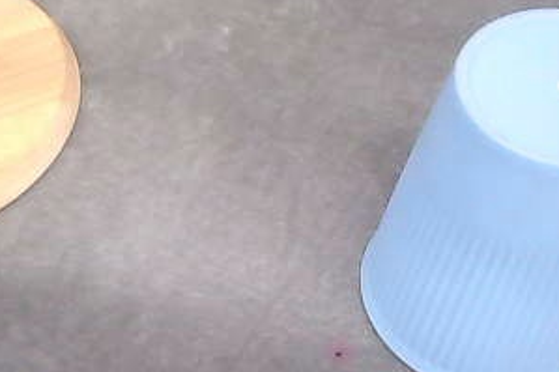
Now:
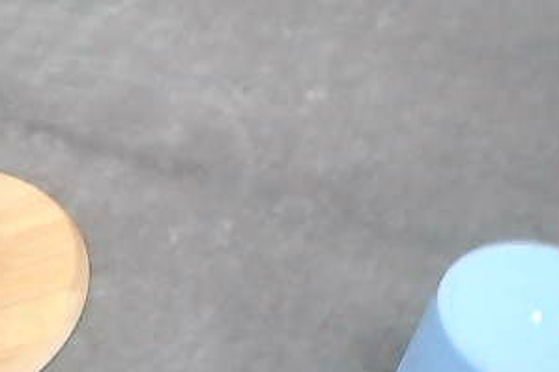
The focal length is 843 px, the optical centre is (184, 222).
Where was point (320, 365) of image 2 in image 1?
[325, 170]
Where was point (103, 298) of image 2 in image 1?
[96, 109]
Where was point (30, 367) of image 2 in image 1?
[21, 180]
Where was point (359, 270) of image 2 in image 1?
[368, 71]
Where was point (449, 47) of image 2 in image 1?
out of view
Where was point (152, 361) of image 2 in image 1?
[148, 171]
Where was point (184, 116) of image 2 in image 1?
out of view
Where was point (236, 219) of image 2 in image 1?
[235, 23]
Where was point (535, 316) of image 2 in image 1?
out of view
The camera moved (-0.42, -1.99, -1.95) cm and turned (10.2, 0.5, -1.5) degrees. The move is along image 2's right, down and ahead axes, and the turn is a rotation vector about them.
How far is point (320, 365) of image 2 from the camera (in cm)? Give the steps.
Match in image 1: (325, 170)
Lens distortion: small
Corrected for the turn = (325, 170) rotated by (-10.2, -0.5, 1.5) degrees = (317, 324)
Parallax in y = 324 - 365 = -41 px
Pixels from centre = 324 - 222 = 102 px
Depth = (focal length * move down - pixels from centre * move ahead) / parallax = (843 * (-1.99) - 102 * (-1.95)) / (-41) = (-1677.57 - (-198.9)) / (-41) = -1478.67 / (-41) = 36.1 cm
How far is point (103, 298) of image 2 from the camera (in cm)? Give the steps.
Match in image 1: (96, 109)
Lens distortion: small
Corrected for the turn = (96, 109) rotated by (-10.2, -0.5, 1.5) degrees = (90, 257)
Parallax in y = 257 - 298 = -41 px
Pixels from centre = 257 - 222 = 35 px
Depth = (focal length * move down - pixels from centre * move ahead) / parallax = (843 * (-1.99) - 35 * (-1.95)) / (-41) = (-1677.57 - (-68.25)) / (-41) = -1609.32 / (-41) = 39.3 cm
